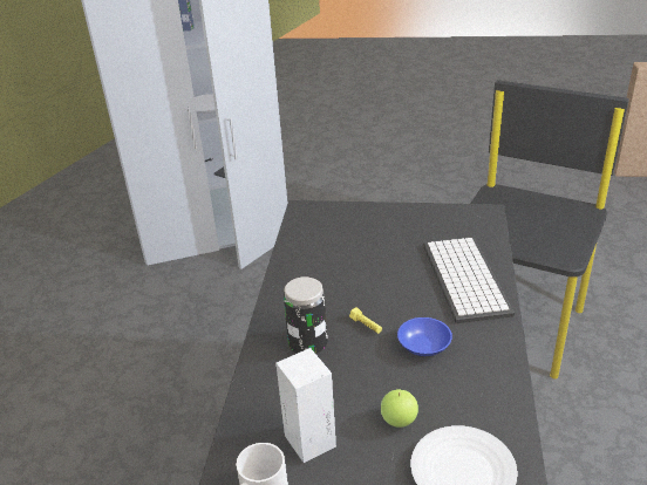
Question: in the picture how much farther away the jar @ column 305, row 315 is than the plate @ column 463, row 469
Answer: 0.19 meters.

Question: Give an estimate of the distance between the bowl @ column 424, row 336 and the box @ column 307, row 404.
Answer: 0.41 meters.

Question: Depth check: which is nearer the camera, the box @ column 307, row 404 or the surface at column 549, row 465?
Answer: The box @ column 307, row 404.

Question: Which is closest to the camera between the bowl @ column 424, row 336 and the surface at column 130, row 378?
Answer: The bowl @ column 424, row 336.

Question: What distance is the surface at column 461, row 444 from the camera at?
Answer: 1.26 meters.

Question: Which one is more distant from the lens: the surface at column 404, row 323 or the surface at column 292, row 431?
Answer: The surface at column 404, row 323.

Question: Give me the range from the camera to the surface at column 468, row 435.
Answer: 1.27 meters.

